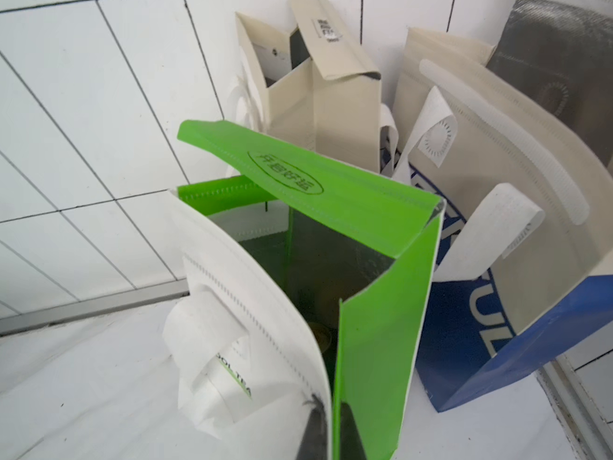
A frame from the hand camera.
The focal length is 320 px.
distance from camera to pixel (50, 186): 33 cm.
pixel (421, 116) z distance from camera: 22 cm.
line length pixel (549, 137) to pixel (566, 275): 7 cm.
range to pixel (566, 275): 15 cm.
pixel (471, 341) distance from lens: 22 cm.
